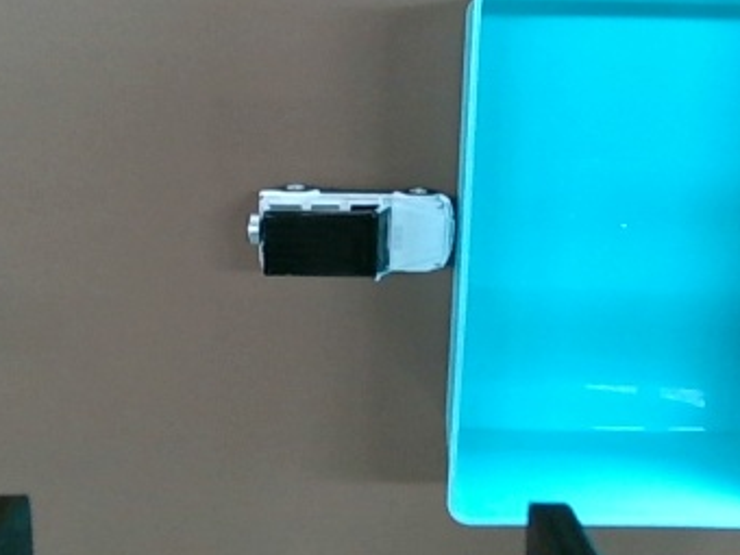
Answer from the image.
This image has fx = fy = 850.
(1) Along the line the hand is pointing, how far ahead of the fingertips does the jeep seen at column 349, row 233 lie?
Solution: about 35.5 centimeters
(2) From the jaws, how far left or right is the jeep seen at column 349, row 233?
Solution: 1.8 centimeters right
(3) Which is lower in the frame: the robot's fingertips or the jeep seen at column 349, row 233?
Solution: the robot's fingertips
